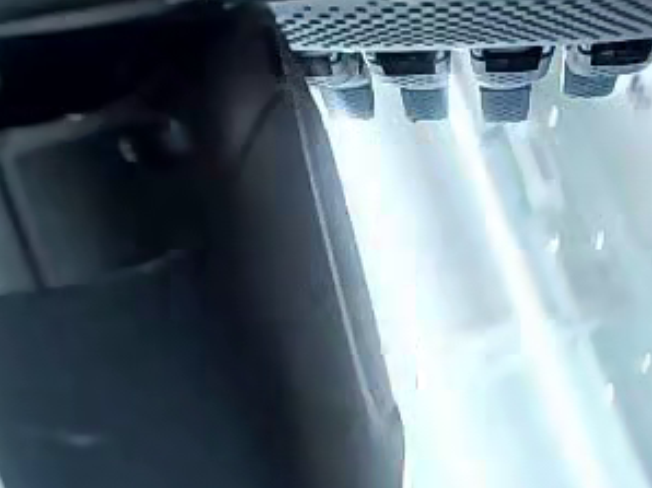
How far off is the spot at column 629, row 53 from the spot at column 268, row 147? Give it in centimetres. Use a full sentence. As the crow flies, the spot at column 268, row 147 to the spot at column 629, row 53 is 7.9 cm.
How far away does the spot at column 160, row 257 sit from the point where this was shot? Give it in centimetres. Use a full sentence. The spot at column 160, row 257 sits 5.5 cm from the camera.
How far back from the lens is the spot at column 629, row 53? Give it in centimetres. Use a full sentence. From the viewpoint of this photo, the spot at column 629, row 53 is 10.9 cm away.
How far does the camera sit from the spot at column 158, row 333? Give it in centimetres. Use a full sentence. The spot at column 158, row 333 has a depth from the camera of 5.7 cm.
